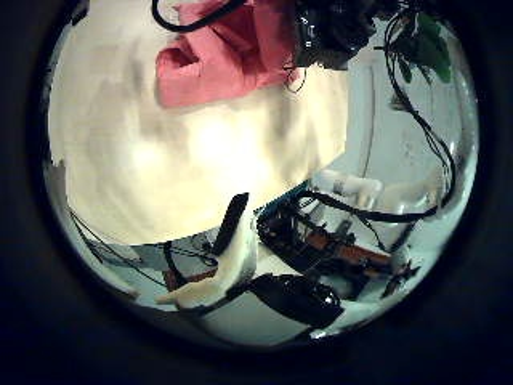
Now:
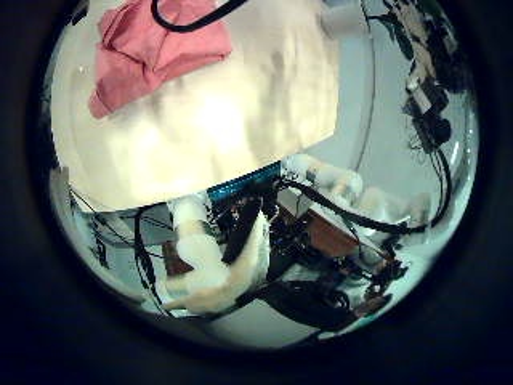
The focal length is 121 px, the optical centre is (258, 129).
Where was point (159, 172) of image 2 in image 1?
[214, 196]
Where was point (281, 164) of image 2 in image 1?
[307, 182]
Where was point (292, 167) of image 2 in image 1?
[318, 183]
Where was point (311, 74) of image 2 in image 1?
[332, 98]
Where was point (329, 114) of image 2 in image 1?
[342, 133]
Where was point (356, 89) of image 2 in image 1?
[358, 108]
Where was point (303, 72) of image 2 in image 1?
[328, 97]
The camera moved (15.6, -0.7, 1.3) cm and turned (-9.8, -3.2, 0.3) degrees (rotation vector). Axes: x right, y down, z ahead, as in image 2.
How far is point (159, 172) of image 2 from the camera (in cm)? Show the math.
Same point in image 1: (214, 196)
Lens distortion: too large to triangulate
Estimated depth ≈ 22.3 cm
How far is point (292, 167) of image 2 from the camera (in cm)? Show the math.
Same point in image 1: (318, 183)
Lens distortion: too large to triangulate
Estimated depth ≈ 49.0 cm
